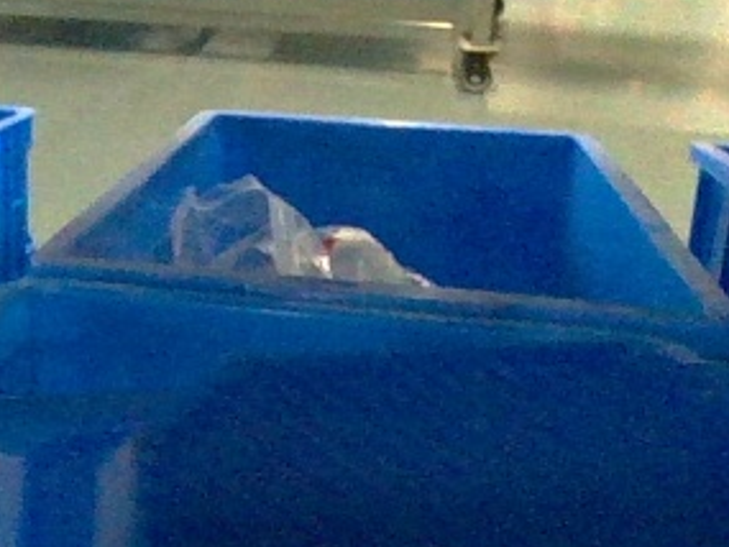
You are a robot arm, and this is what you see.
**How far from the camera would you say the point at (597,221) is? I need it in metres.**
0.78m

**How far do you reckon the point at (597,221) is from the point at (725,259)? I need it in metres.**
0.12m

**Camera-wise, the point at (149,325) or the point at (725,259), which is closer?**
The point at (149,325)

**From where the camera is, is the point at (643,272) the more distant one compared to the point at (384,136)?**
No

